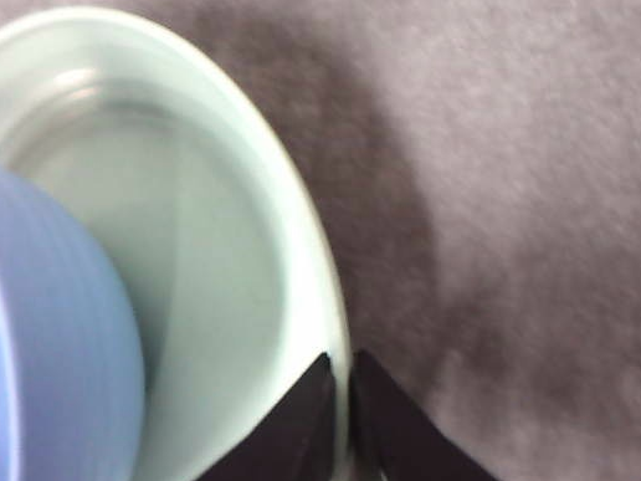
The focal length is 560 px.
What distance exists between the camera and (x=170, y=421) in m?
0.16

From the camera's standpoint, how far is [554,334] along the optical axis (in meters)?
0.12

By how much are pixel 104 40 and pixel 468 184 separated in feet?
0.33

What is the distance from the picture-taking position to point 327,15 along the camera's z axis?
158 millimetres

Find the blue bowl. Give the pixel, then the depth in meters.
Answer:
(20, 363), 0.109 meters

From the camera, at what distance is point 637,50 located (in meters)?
0.12

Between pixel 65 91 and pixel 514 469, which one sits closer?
pixel 514 469

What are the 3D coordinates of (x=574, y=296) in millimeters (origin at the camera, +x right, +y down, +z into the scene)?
(54, 12, 118)

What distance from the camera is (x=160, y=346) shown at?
0.16 meters

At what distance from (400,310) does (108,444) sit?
7.4cm

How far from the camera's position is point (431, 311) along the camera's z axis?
0.13 metres

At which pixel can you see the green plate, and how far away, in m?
(225, 239), 0.156 m

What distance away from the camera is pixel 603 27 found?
121mm

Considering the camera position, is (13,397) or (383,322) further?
(383,322)

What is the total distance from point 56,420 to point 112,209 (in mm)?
71

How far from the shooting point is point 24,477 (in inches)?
4.20

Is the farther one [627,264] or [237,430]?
[237,430]

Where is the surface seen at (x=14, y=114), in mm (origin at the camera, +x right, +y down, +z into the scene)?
(-92, -38, 173)

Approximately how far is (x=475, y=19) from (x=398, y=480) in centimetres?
10.9
